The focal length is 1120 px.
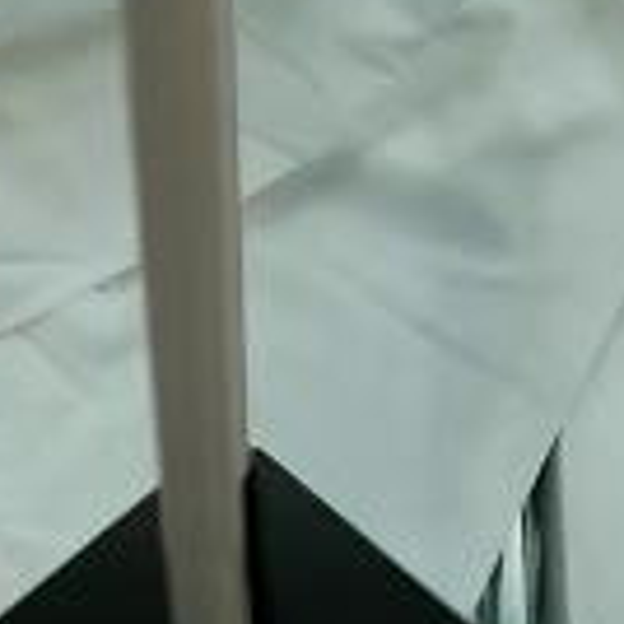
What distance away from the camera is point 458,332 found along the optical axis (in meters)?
0.397

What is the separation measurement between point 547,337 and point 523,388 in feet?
0.072

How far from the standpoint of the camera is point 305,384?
37.5 cm

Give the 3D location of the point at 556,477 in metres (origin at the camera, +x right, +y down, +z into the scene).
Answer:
(0.083, 0.056, 0.389)

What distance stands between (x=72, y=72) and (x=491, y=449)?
19.5cm

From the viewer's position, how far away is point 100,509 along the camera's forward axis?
0.343 m

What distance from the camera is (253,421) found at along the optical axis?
36.6cm

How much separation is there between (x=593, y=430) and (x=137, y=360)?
16.0 centimetres

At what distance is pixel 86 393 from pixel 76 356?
0.013 m

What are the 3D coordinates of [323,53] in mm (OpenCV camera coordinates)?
(4, -96, 419)

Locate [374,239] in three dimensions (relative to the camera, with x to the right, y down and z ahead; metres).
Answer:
(0.022, -0.026, 0.400)

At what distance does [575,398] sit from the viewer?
0.401 m

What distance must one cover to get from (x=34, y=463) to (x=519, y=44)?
0.799 ft

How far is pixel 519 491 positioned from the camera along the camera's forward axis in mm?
384

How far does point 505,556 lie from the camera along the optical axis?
37.5 cm

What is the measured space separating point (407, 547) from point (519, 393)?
0.069 m

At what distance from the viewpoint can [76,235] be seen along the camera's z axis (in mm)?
370

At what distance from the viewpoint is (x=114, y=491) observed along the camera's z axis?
1.134 ft
